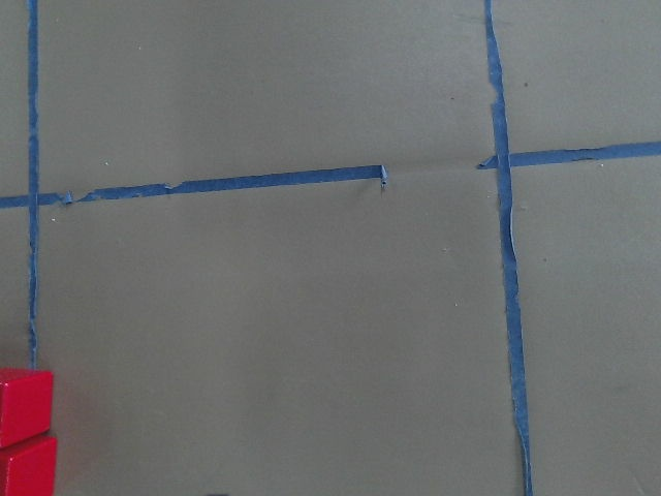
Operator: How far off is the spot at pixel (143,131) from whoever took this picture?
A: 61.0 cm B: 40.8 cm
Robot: B
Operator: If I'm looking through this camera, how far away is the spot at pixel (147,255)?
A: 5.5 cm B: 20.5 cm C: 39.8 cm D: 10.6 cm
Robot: C
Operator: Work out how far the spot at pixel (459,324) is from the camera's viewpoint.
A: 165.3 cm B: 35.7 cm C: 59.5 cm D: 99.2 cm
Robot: B
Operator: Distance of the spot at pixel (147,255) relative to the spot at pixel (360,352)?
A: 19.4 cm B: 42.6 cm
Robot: A
